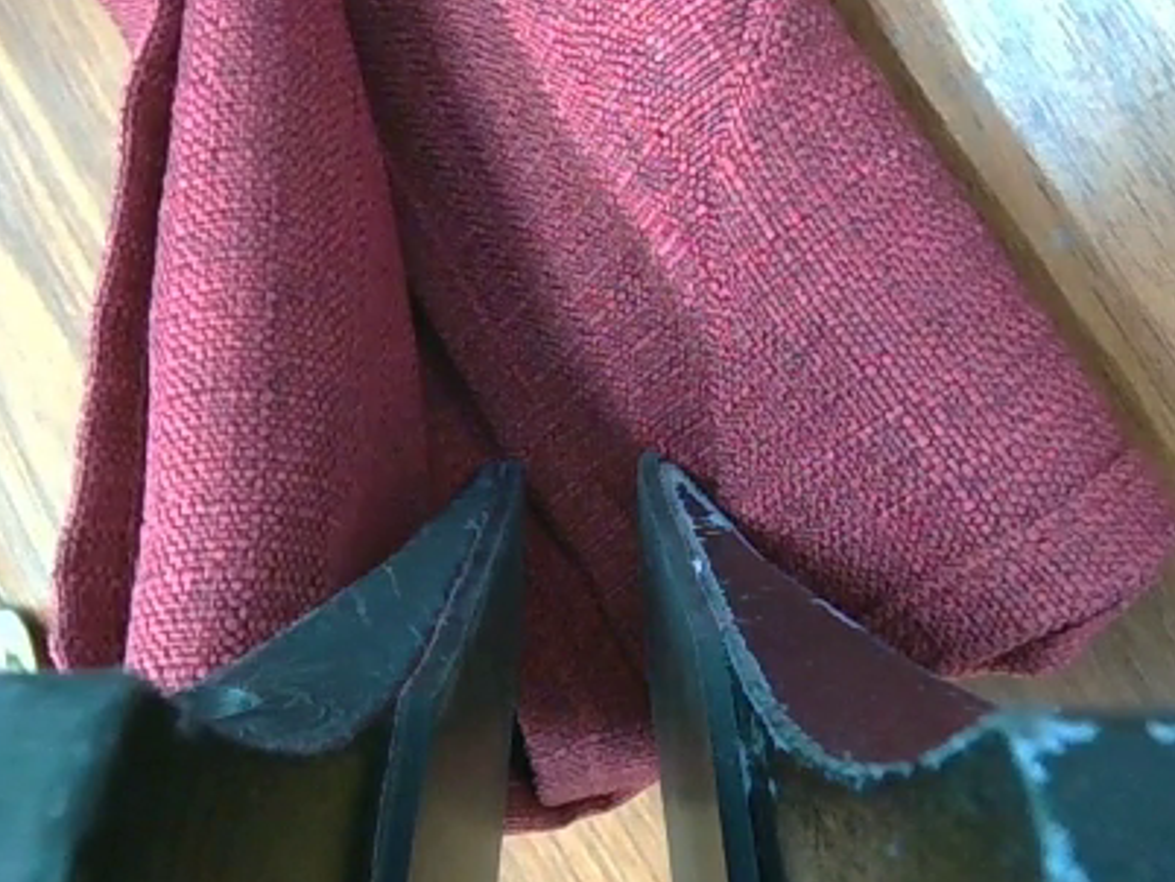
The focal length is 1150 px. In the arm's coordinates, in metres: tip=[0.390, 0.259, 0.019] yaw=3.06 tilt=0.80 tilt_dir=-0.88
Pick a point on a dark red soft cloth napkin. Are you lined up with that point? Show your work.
Dark red soft cloth napkin: at (518, 162)
Where the gripper would land, going straight down: (579, 486)
Error right in the picture: about -0.009 m
Error up in the picture: about 0.041 m
Picture right, in the arm's axes = (cos(yaw), sin(yaw)) = (cos(3.06), sin(3.06)) = (-0.997, 0.082)
Picture up, in the arm's axes = (-sin(yaw), cos(yaw)) = (-0.082, -0.997)
Move = error right * picture right + error up * picture up = -0.009 * (-0.997, 0.082) + 0.041 * (-0.082, -0.997) = (0.006, -0.042) m
Target = tip + move = (0.390, 0.259) + (0.006, -0.042) = (0.396, 0.217) m
Distance to move = sqrt(0.006^2 + (-0.042)^2) = 0.042 m
Lined up (within 0.02 m)? 0.042 >= 0.02, so no
